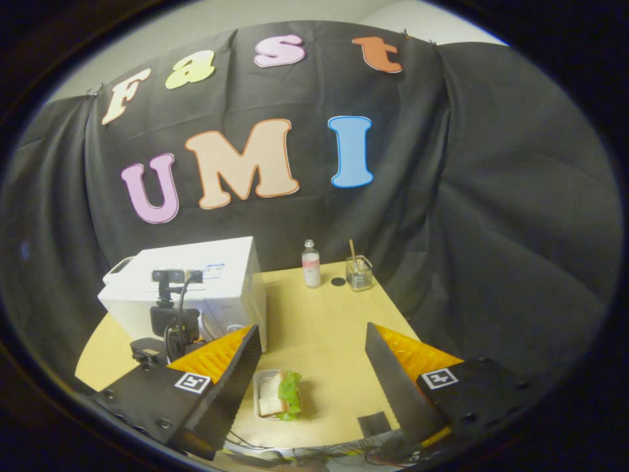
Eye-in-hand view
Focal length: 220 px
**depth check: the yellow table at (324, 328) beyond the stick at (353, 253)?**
No

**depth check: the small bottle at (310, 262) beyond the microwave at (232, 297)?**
Yes

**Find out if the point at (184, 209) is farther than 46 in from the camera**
No

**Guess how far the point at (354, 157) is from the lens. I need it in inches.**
27.0 in

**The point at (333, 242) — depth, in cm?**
83.6 cm

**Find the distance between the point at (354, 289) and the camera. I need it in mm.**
691 mm

